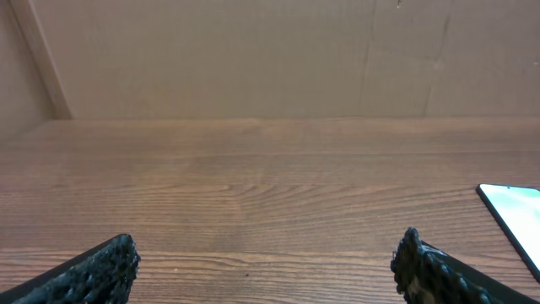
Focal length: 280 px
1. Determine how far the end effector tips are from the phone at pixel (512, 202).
40.1 centimeters
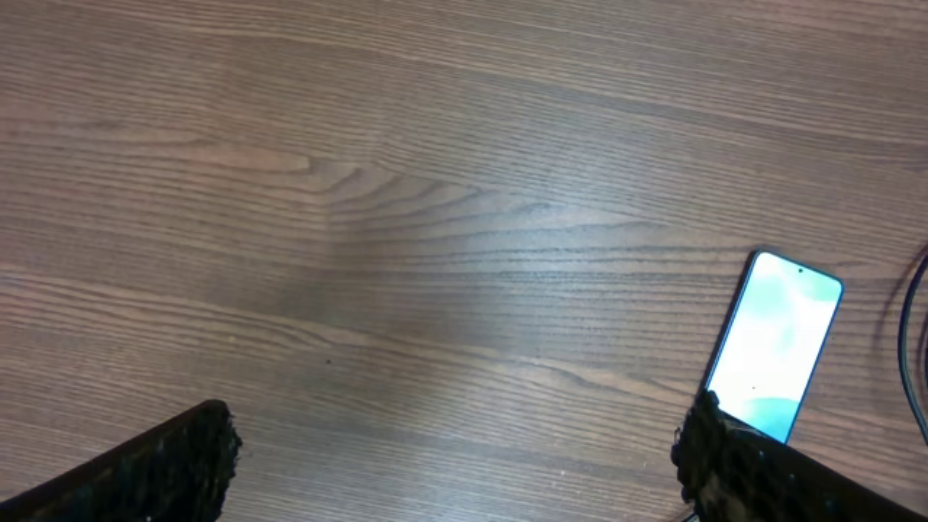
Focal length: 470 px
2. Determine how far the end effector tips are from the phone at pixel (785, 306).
36.5 centimeters
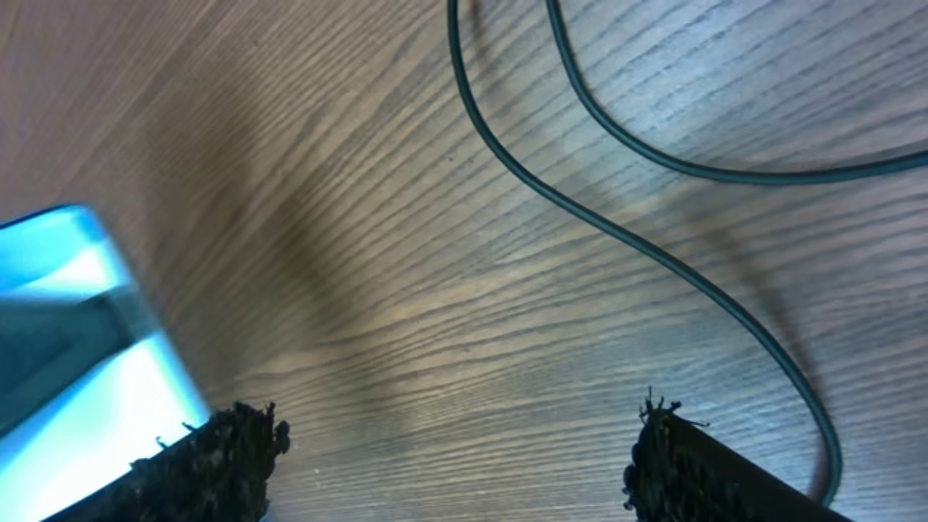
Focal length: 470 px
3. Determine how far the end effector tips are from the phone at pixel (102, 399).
15.4 centimeters
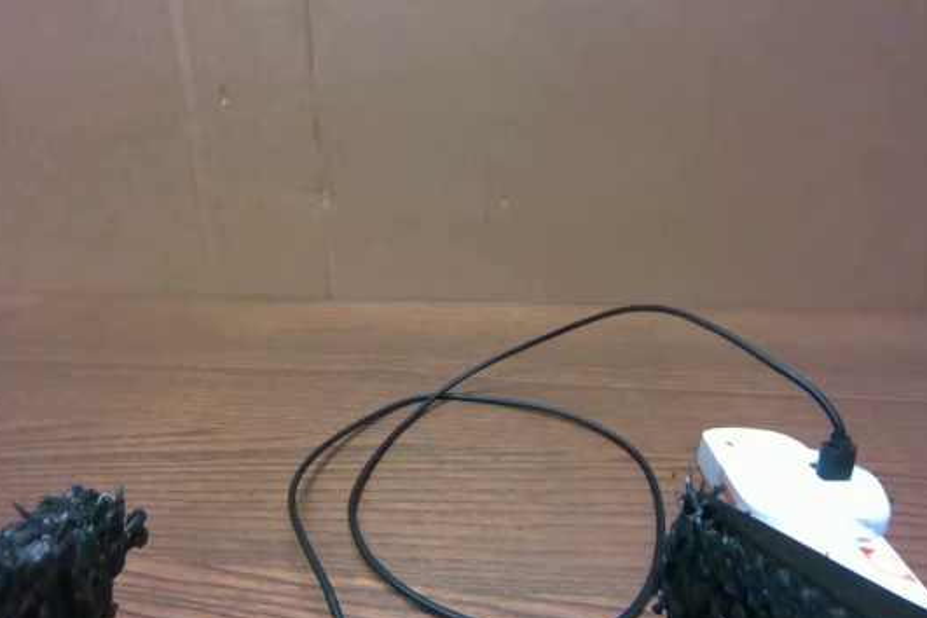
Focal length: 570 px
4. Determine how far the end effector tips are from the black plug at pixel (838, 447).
28.1 centimeters
